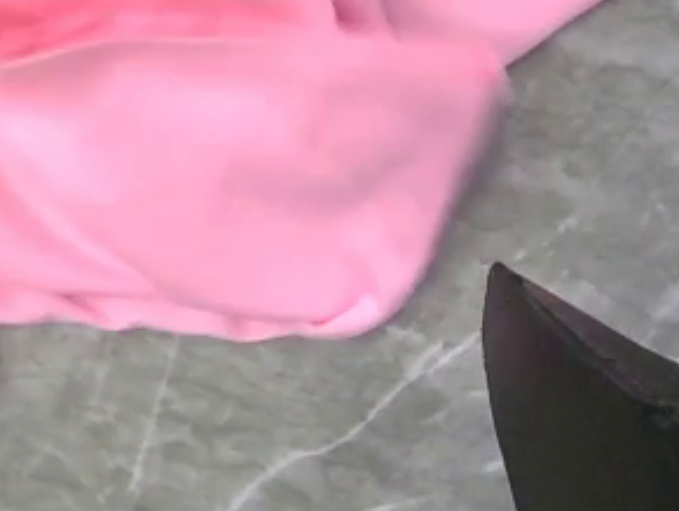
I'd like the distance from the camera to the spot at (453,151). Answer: 0.31m
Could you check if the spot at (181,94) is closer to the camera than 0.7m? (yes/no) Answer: yes
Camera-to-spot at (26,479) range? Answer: 0.35m
